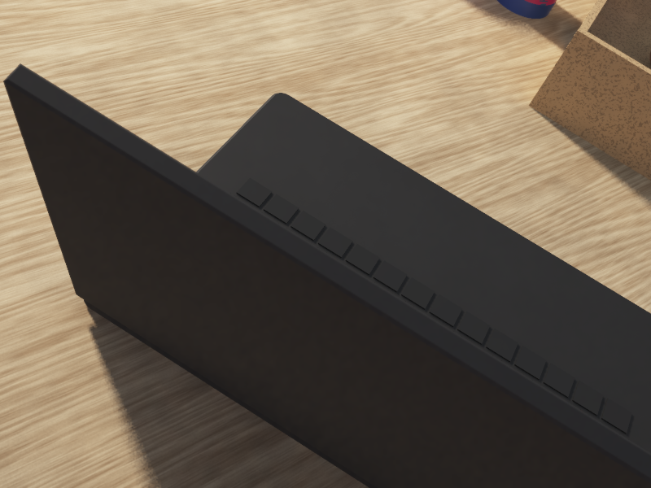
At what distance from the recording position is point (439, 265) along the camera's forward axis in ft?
1.730

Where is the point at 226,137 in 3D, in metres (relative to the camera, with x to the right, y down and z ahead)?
(-0.064, -0.068, 0.556)

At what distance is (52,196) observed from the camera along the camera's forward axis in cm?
32.9

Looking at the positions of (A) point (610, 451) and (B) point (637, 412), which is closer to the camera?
(A) point (610, 451)

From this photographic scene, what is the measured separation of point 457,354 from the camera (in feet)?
0.819

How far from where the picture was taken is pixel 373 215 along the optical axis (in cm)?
53.7

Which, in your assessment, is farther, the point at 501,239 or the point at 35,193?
the point at 501,239

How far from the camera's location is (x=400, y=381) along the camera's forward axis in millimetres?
287

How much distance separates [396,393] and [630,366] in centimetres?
27.8

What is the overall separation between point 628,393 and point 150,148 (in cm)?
36.0

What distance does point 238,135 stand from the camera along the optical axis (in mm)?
544

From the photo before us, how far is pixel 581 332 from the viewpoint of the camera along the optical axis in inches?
20.85

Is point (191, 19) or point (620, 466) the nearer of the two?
point (620, 466)

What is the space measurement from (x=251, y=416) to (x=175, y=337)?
6.6cm

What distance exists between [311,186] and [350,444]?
19.5cm

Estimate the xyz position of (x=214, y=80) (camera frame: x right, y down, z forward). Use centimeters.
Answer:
(-7.5, -11.1, 58.7)

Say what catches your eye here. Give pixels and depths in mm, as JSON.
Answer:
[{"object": "laptop", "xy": [335, 321], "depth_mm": 275}]

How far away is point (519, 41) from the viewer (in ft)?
2.427
